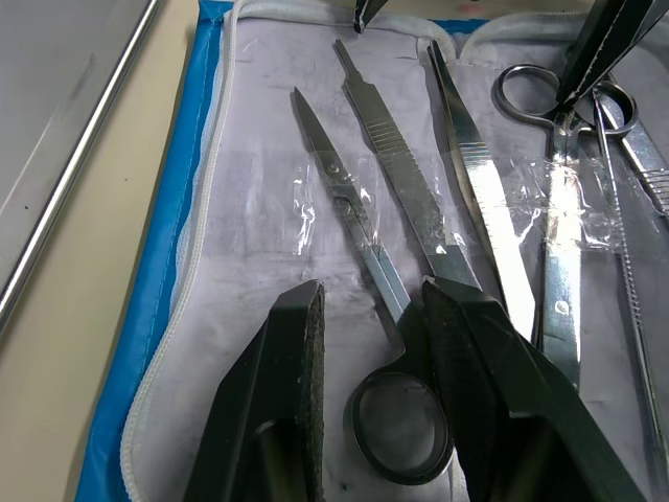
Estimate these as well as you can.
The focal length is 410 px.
Prompt: Depth to the spot at (x=163, y=180), please.
Response: 12.3 centimeters.

Prompt: Estimate how far from the lens the spot at (x=296, y=59) is.
Response: 14.5 centimeters.

Prompt: Is the spot at (x=502, y=93) in excess of 30 centimeters from the lens?
Response: No.

Prompt: I want to know how far the spot at (x=235, y=229) is from the camera.
Response: 11.3 centimeters.

Prompt: From the camera's point of view, is the spot at (x=407, y=90) more than 30 centimeters away?
Response: No.

Prompt: How far into the scene is the spot at (x=133, y=341), counting from the camera?
Response: 10.1 centimeters.

Prompt: Find the depth of the spot at (x=68, y=234).
Response: 11.8 centimeters.

Prompt: Report the point-to-point distance between the spot at (x=133, y=341) and the spot at (x=68, y=234).
Response: 4.2 centimeters.

